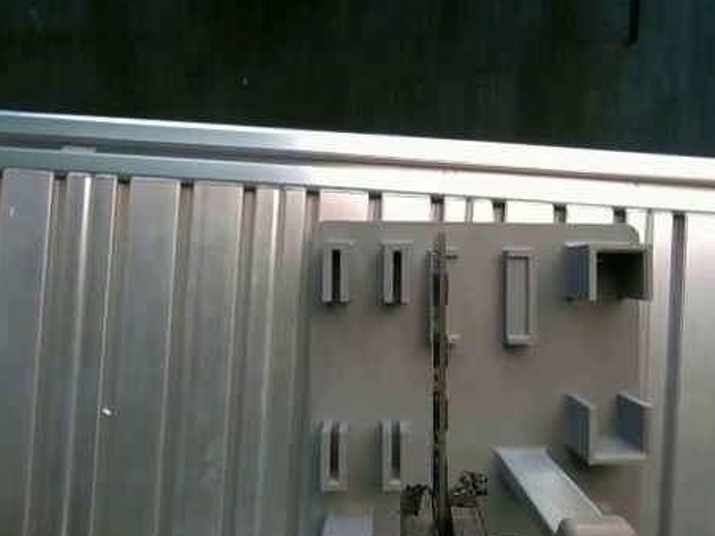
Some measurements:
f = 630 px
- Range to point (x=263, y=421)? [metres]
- 0.397 metres
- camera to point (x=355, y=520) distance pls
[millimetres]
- 369 millimetres
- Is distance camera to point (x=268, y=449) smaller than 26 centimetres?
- no
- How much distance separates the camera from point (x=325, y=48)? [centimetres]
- 122.0 centimetres
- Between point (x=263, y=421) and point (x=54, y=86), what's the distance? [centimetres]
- 109.2 centimetres
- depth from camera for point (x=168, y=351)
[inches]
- 15.7 inches
